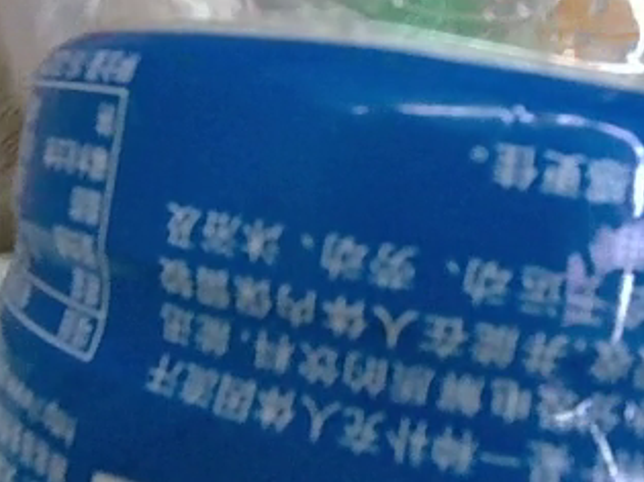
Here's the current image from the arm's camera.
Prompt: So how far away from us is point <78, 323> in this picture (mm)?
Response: 58 mm.

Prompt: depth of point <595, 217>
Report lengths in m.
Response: 0.049 m.

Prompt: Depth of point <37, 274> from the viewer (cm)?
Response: 6.2 cm.

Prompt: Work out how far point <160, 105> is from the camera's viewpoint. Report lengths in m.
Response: 0.055 m.

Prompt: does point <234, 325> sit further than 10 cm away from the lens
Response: No.

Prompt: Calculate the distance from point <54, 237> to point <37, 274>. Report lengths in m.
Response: 0.004 m.

